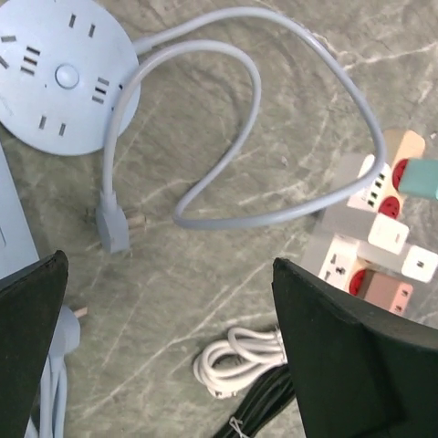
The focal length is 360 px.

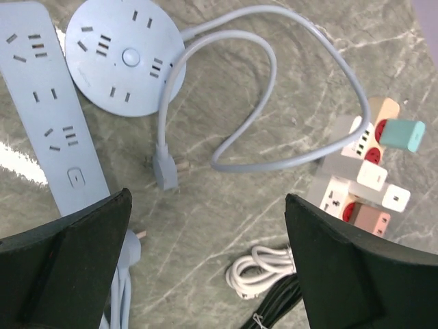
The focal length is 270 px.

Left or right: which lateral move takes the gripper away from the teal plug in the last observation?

Left

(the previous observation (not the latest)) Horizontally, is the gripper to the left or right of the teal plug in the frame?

Left

